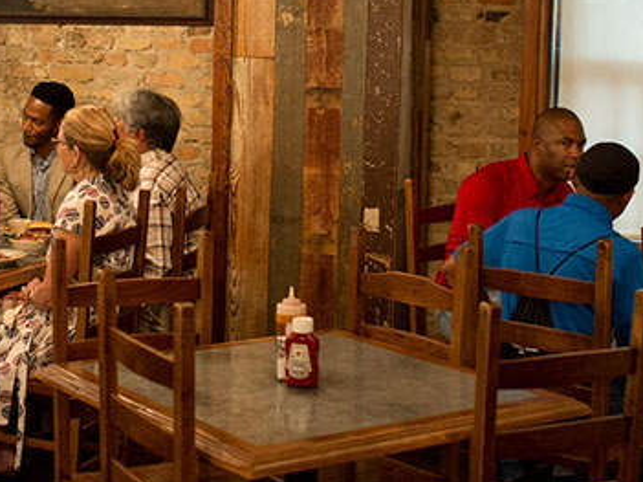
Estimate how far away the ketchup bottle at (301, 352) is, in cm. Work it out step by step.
Endpoints: (301, 315), (301, 388)
Real size: about 16.7 cm
Apparent size = 388 - 315 = 73 px
Focal length: about 1270 px
Distance from the camera = focal length * real size / apparent size = 1270 * 16.7 / 73 = 290.5 cm
